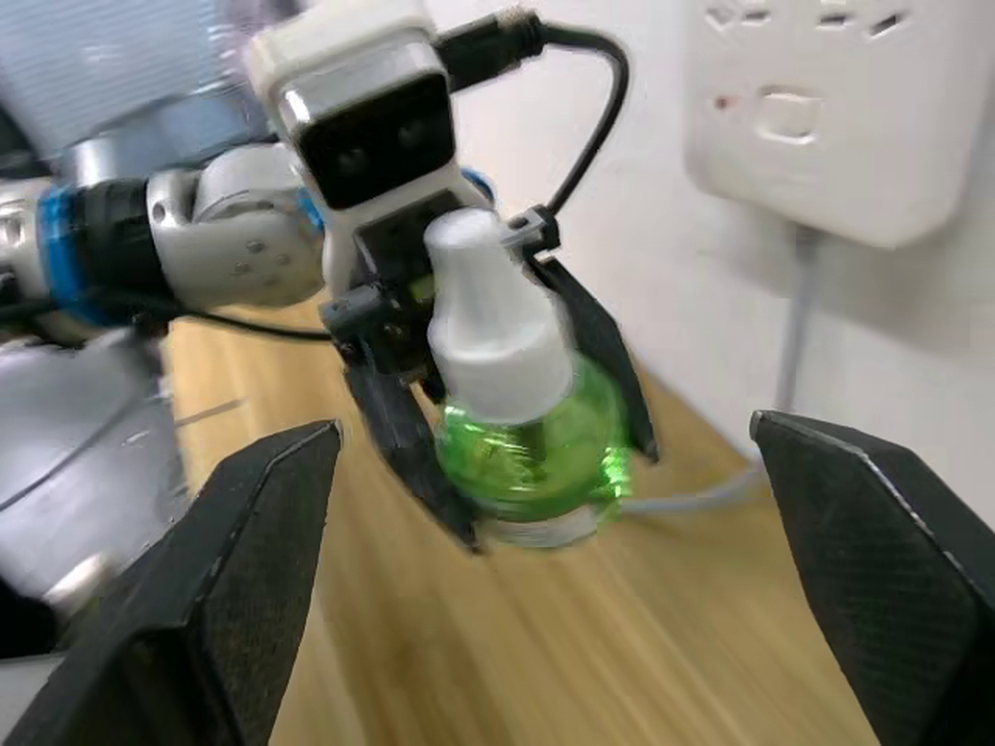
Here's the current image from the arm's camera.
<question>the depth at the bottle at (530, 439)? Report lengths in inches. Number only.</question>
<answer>5</answer>
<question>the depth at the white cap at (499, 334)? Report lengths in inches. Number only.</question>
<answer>5</answer>
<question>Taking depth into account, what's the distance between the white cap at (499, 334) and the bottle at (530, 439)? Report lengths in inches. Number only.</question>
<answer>1</answer>
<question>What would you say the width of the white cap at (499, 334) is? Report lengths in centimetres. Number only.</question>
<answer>3</answer>
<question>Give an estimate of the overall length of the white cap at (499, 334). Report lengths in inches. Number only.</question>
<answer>2</answer>
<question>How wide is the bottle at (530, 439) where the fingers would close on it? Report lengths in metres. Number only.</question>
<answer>0.04</answer>
